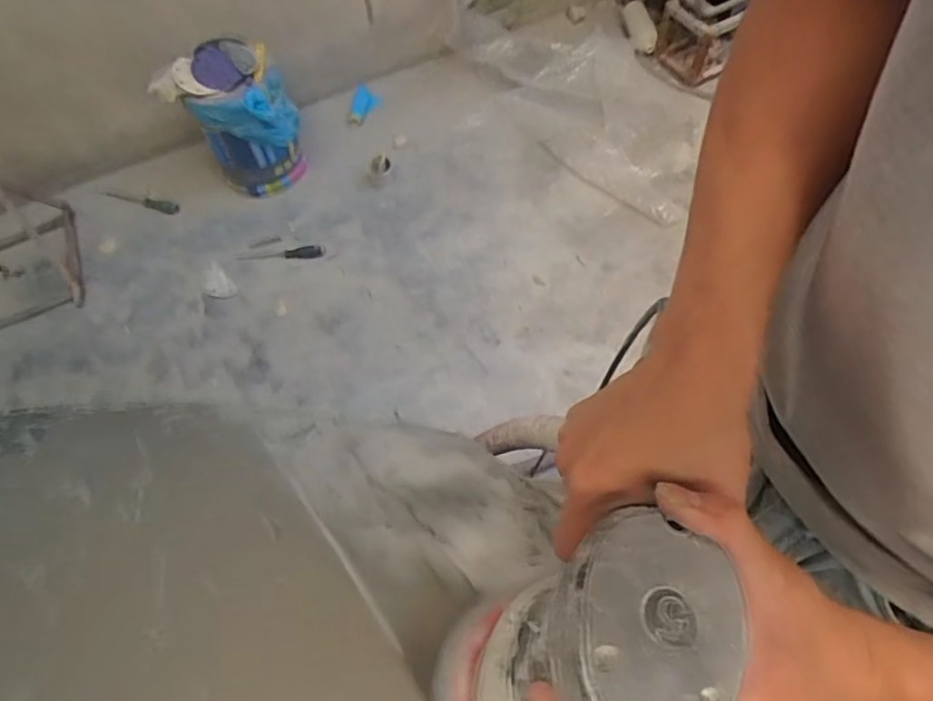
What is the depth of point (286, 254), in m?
1.693
